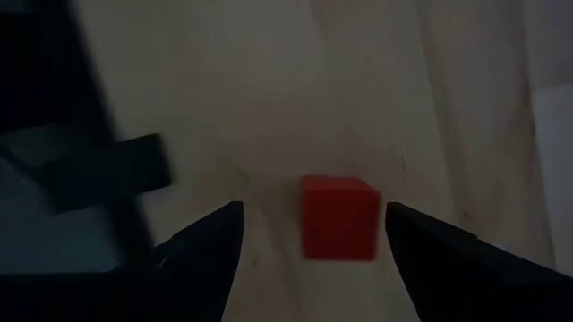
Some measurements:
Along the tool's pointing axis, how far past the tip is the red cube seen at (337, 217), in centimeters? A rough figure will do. 1 centimeter
